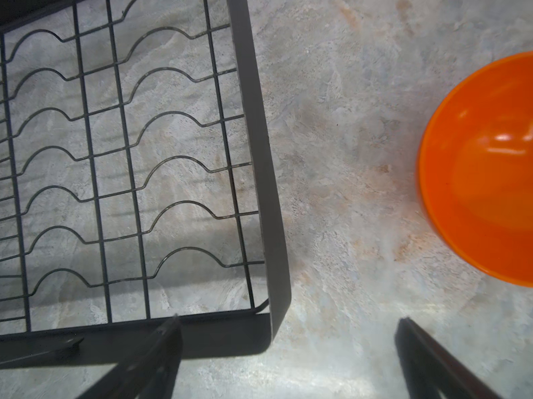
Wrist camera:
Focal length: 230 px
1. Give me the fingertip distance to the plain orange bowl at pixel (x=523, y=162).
6.7 inches
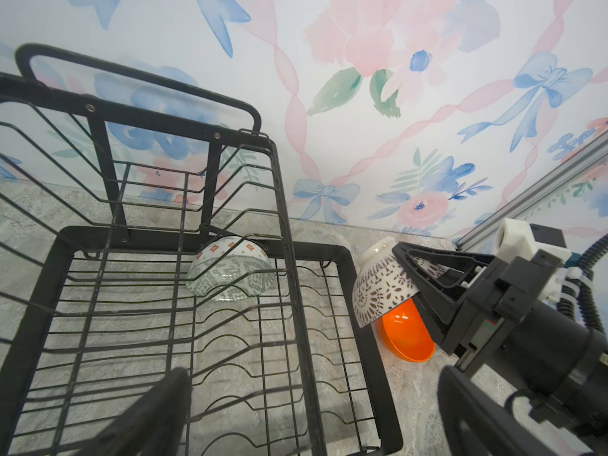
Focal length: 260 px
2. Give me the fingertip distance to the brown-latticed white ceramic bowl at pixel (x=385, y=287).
5.9 inches
